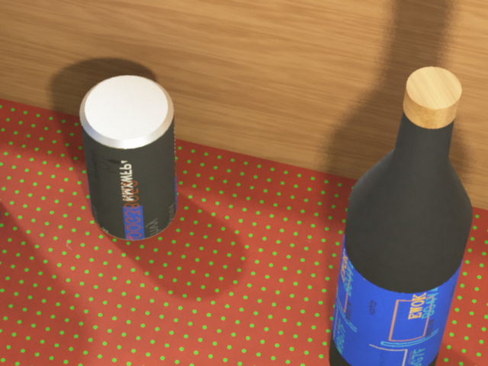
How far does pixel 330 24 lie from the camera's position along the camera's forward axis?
0.966 m

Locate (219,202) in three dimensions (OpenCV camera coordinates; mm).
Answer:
(-19, 15, 1083)

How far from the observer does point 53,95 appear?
1119 millimetres

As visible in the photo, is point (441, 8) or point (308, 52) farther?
point (308, 52)

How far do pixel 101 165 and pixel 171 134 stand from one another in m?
0.055

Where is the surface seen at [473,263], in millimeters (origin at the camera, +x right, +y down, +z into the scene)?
(173, 61, 1054)

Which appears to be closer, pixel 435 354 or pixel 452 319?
pixel 435 354

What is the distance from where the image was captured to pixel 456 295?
1.037m

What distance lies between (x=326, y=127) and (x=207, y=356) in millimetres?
196

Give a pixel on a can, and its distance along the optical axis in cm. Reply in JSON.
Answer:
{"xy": [130, 156], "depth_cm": 97.3}

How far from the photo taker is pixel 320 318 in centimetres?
102.3

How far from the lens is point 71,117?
113.1cm

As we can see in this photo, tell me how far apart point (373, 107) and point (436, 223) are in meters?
0.219

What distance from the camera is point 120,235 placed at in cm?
105.4

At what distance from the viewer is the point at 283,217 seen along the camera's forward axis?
1076 millimetres

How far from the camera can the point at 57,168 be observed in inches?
43.33

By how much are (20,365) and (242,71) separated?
267mm

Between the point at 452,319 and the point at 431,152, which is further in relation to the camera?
the point at 452,319
